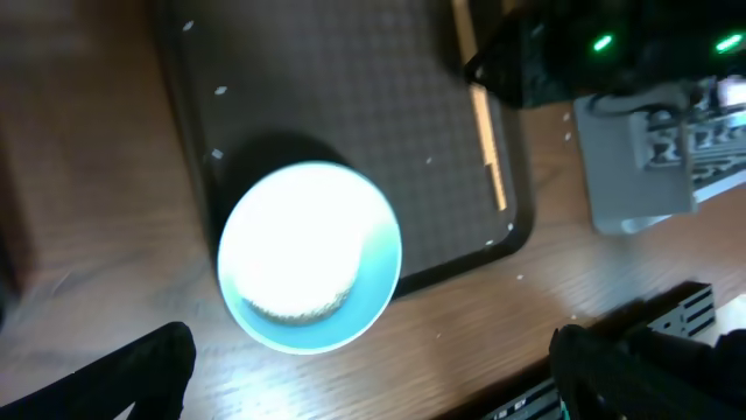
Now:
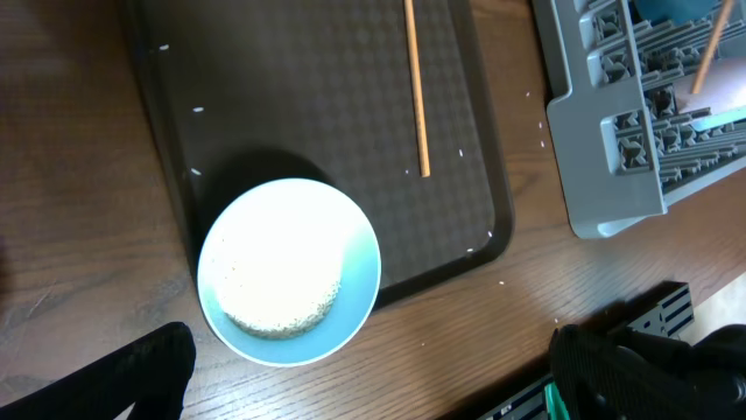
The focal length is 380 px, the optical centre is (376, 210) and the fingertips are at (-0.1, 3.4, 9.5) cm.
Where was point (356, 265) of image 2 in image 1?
[375, 254]
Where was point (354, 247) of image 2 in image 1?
[374, 236]
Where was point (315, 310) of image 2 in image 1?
[332, 299]
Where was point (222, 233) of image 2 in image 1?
[242, 218]
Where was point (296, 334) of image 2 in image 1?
[313, 321]
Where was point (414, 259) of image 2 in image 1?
[434, 249]
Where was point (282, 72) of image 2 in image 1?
[305, 58]
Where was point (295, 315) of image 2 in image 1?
[312, 302]
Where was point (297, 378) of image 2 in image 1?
[313, 365]
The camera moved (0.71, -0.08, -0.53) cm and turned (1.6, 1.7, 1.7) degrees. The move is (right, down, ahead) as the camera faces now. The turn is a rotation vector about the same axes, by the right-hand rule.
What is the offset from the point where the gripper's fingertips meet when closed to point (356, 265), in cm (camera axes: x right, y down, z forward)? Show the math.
In image 1: (375, 254)
Lens distortion: small
Corrected for the turn = (375, 254) rotated by (-1.6, -1.7, -1.7) degrees = (365, 265)
Shift in x = 365 - 356 = 9 px, too small to triangulate
Depth ≈ 28.3 cm
Right of the camera = (x - centre x) * depth / focal length = (356 - 376) * 28.3 / 380 = -1.5 cm
Down from the camera = (y - centre y) * depth / focal length = (265 - 210) * 28.3 / 380 = 4.1 cm
Offset = (right, down, depth) - fingertips = (-1.5, 4.1, 28.3) - (-0.1, 3.4, 9.5) = (-1.4, 0.7, 18.8) cm
Is that point where the fingertips would close? no
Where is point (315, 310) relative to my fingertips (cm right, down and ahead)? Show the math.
In image 1: (332, 299)
Lens distortion: small
Corrected for the turn = (332, 299) rotated by (-1.6, -1.7, -1.7) degrees = (323, 312)
Shift in x = 323 - 315 = 8 px, too small to triangulate
Depth ≈ 28.1 cm
Right of the camera = (x - centre x) * depth / focal length = (315 - 376) * 28.1 / 380 = -4.5 cm
Down from the camera = (y - centre y) * depth / focal length = (310 - 210) * 28.1 / 380 = 7.4 cm
Offset = (right, down, depth) - fingertips = (-4.5, 7.4, 28.1) - (-0.1, 3.4, 9.5) = (-4.4, 4.0, 18.6) cm
Is that point where the fingertips would close? no
